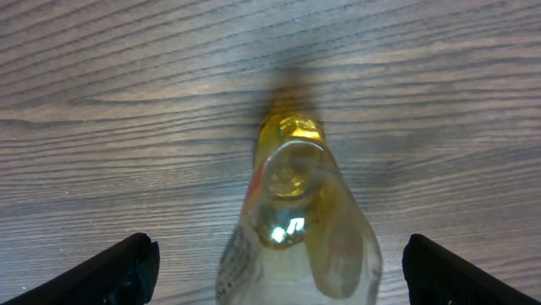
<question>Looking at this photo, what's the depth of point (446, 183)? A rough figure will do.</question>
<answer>I'd say 8 inches.</answer>
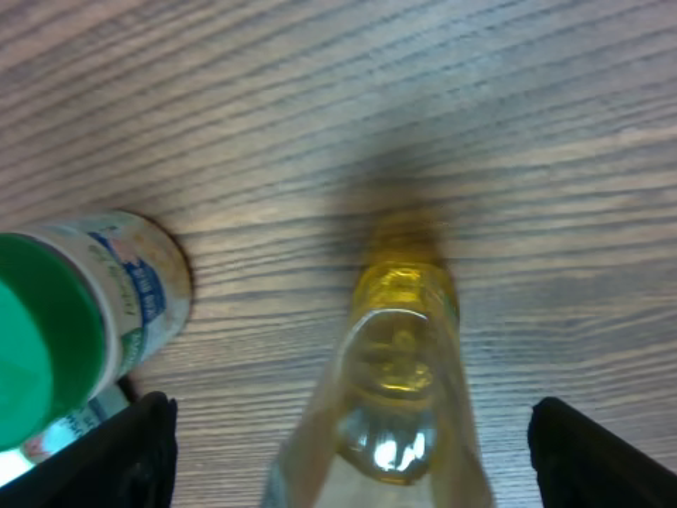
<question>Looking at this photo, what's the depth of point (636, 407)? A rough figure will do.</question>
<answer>I'd say 7 inches.</answer>
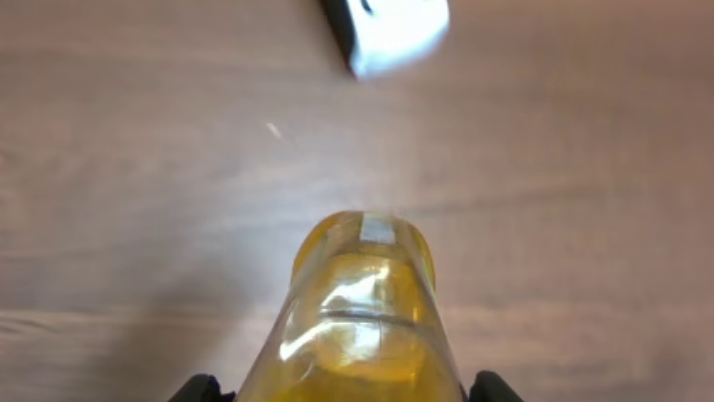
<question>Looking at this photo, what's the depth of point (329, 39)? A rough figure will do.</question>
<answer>I'd say 20 inches.</answer>
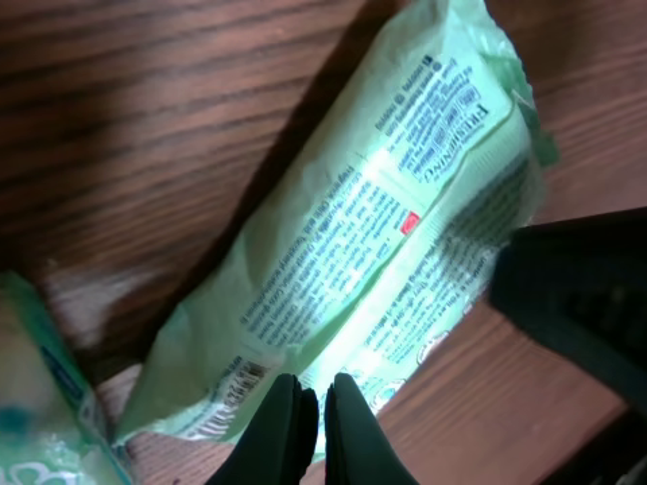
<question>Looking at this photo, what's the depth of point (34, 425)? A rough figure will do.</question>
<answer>I'd say 3 inches.</answer>
